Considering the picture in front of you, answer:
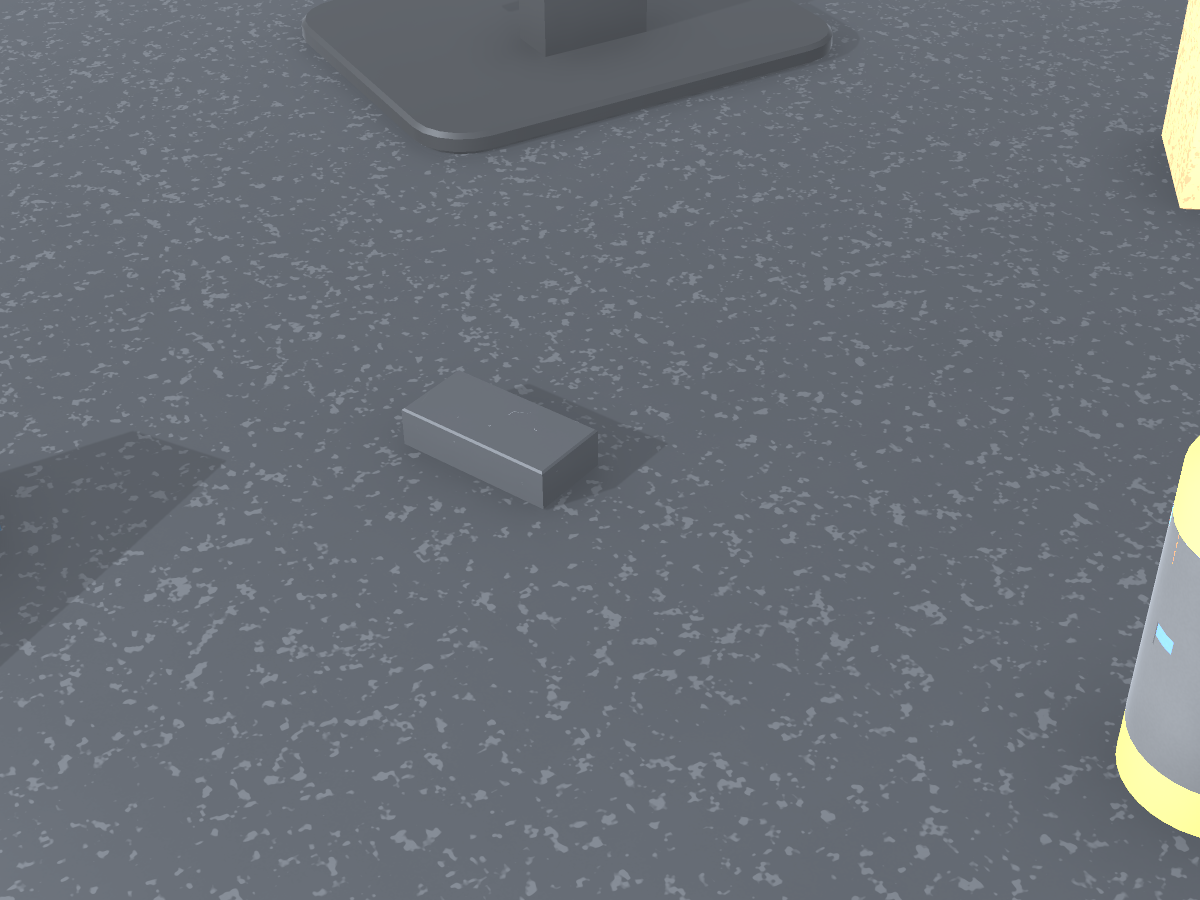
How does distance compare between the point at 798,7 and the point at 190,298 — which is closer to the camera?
the point at 190,298

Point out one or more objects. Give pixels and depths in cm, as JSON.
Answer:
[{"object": "block", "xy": [501, 438], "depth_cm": 57.7}]

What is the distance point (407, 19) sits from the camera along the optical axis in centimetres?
86.2

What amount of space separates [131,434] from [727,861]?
0.27 m

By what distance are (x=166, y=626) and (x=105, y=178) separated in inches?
11.53

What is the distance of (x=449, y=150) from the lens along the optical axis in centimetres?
76.8

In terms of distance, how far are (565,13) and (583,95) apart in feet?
0.17

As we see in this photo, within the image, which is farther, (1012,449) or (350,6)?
(350,6)

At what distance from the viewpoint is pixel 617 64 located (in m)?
0.82

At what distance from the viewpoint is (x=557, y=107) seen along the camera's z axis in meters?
0.78

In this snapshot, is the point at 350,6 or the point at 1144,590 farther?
the point at 350,6

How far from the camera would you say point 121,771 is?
0.48 meters

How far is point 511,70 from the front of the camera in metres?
0.81

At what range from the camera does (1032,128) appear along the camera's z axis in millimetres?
786

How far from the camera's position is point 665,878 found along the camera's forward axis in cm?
45.1

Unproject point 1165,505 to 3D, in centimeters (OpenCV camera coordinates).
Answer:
(18.2, 1.8, 57.1)

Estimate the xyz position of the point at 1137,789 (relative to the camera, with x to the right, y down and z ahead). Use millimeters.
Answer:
(142, 90, 469)

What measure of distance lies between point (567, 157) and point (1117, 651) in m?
0.35
